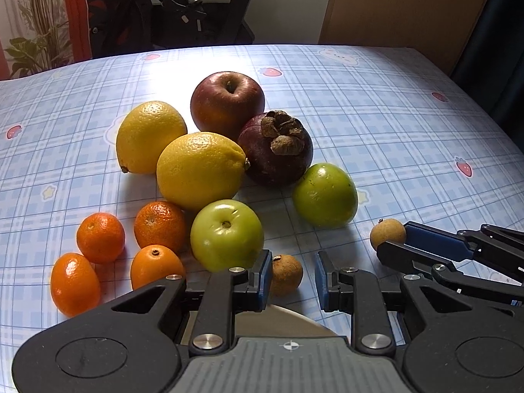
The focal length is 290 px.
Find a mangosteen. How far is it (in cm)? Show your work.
Pixel: (275, 156)
Opposite edges: (265, 112), (288, 184)
Size in pixels = √((288 − 265)² + (184 − 112)²) = 76 px
Actual size ≈ 5.6 cm
Depth = focal length × actual size / size in pixels = 290 × 5.6 / 76 = 21.4 cm
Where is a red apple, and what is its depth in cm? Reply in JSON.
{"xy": [227, 103], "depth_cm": 22.0}
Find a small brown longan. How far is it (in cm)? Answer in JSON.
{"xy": [288, 275], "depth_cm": 16.4}
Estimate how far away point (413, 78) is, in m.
0.425
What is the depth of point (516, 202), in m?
0.289
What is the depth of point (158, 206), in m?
0.174
